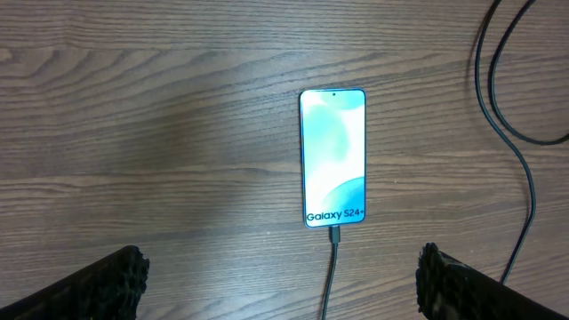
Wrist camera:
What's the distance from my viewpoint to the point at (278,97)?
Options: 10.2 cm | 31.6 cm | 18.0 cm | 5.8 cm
31.6 cm
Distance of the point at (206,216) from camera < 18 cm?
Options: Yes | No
No
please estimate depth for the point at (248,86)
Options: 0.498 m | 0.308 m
0.308 m
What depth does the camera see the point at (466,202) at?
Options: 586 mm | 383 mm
383 mm
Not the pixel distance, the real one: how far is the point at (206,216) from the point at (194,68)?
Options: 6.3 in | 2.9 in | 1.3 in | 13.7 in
6.3 in
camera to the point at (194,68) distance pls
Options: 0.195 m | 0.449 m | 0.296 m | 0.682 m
0.296 m
